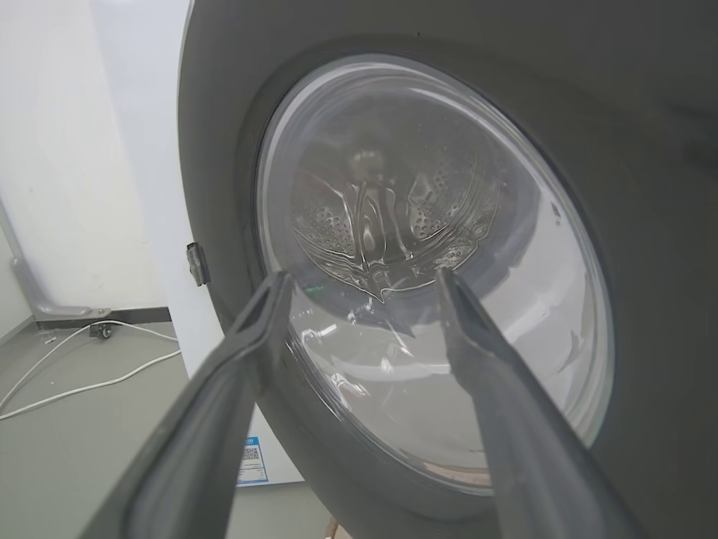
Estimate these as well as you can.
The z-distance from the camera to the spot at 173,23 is 33.7 centimetres.
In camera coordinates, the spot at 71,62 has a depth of 82.9 centimetres.
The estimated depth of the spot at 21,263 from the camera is 103.5 centimetres.
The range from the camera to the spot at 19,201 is 97.1 centimetres.
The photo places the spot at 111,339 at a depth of 108.6 centimetres.
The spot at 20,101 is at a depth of 86.1 centimetres.
